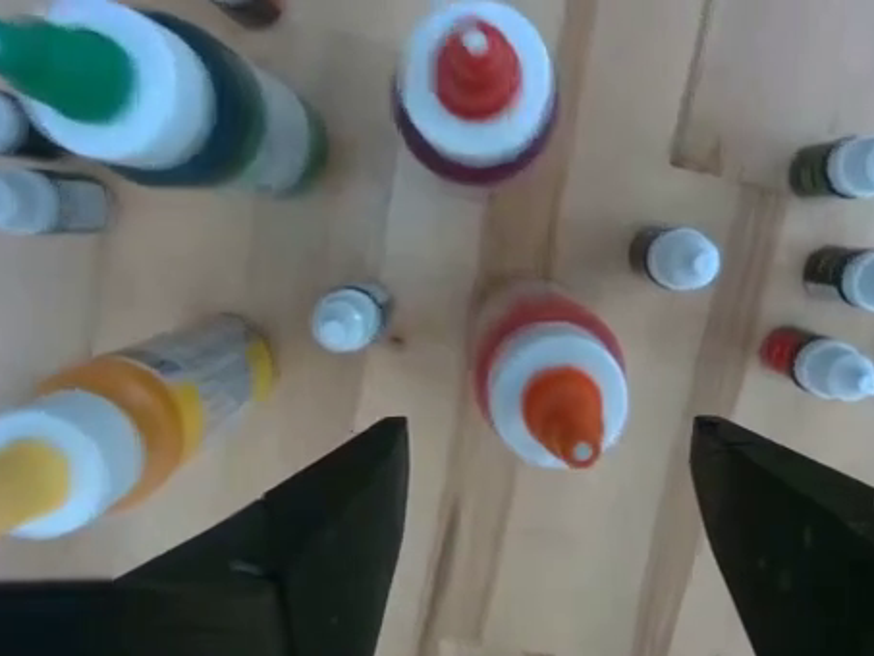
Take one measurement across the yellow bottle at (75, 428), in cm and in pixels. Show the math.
Actual span ≈ 3.1 cm
Edges: (53, 377), (112, 509)
Span in pixels = sqrt((112 - 53)^2 + (509 - 377)^2) = 145 px
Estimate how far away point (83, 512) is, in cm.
12.2
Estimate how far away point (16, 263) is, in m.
0.20
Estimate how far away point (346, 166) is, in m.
0.20
